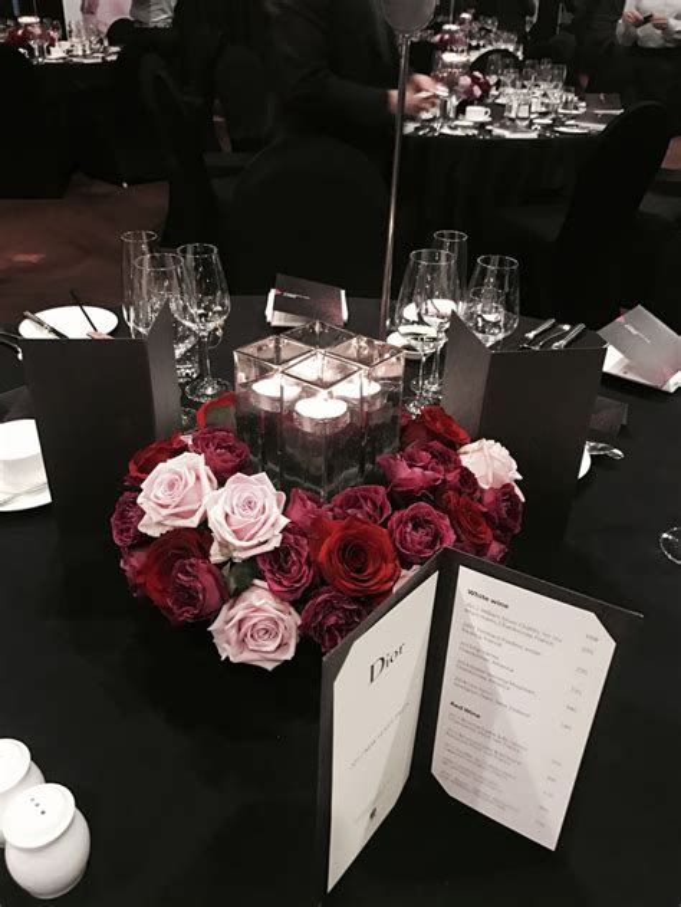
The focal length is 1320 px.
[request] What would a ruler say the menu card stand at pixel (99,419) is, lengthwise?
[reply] 0.228 m.
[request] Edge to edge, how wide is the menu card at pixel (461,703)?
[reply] 0.234 m.
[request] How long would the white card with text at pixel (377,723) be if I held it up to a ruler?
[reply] 0.221 m.
